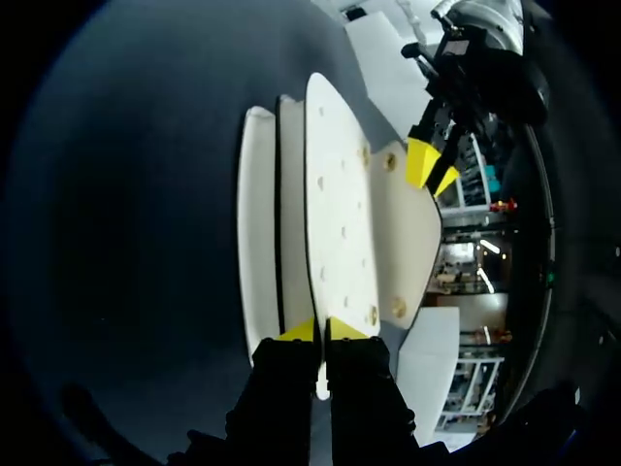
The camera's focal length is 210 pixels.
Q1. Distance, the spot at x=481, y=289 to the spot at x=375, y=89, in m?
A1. Best guess: 4.222 m.

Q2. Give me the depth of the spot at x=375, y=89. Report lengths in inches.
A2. The depth is 14.4 in.

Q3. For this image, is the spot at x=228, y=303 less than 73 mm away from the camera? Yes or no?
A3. no

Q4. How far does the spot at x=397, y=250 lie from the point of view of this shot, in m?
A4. It's 0.186 m away.

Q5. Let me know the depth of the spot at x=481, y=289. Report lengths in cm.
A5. About 303.8 cm from the camera.

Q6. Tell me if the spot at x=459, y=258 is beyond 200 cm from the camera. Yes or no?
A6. yes

